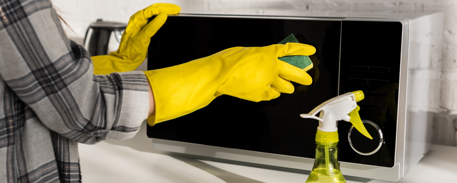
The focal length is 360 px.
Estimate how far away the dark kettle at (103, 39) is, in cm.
123.4
